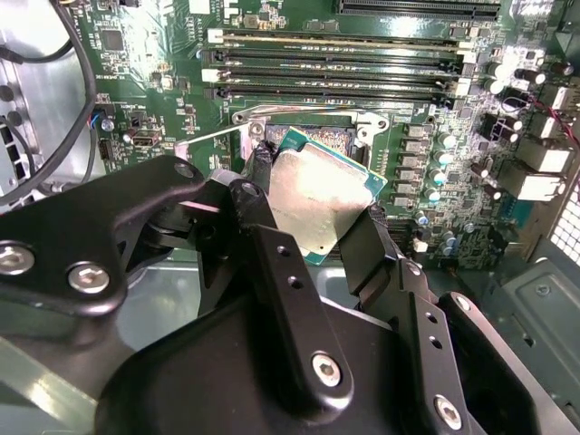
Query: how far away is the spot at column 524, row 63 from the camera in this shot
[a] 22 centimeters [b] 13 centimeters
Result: [a]
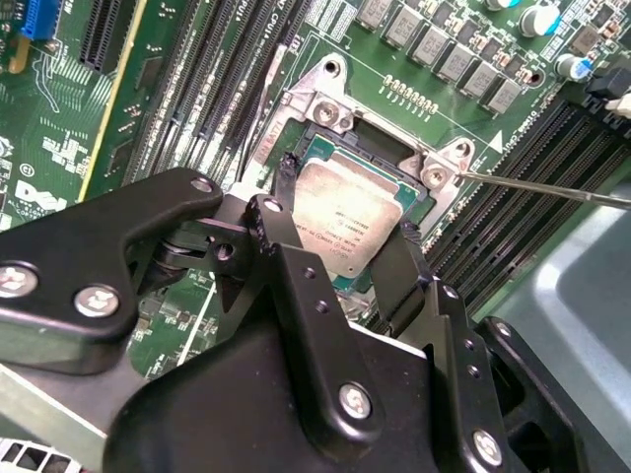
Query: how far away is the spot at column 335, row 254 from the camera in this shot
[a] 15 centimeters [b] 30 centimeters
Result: [a]
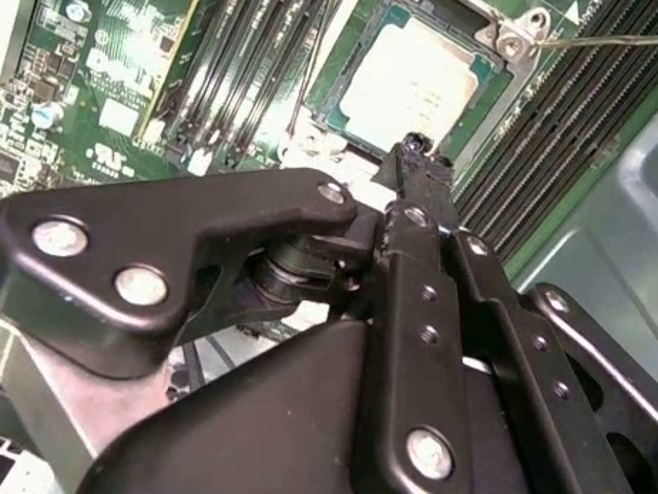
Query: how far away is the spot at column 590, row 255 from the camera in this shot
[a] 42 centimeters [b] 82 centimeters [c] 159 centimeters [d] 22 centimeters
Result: [d]
